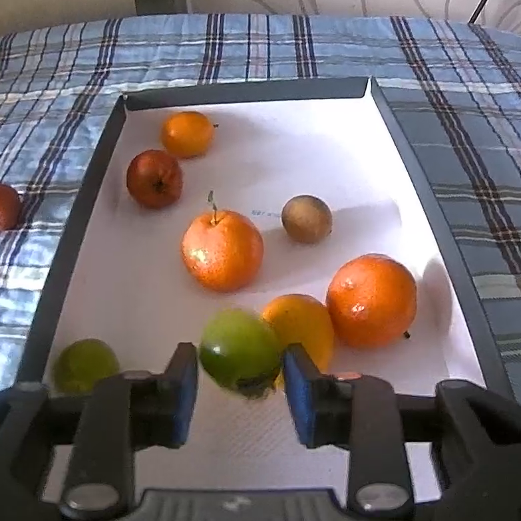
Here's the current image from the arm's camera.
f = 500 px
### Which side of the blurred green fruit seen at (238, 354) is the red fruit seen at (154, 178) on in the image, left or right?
Left

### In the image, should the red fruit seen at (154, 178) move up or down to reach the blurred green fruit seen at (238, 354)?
Down

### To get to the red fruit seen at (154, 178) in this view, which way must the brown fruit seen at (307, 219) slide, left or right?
Left

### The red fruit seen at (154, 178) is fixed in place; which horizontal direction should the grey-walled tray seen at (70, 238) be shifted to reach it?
Right

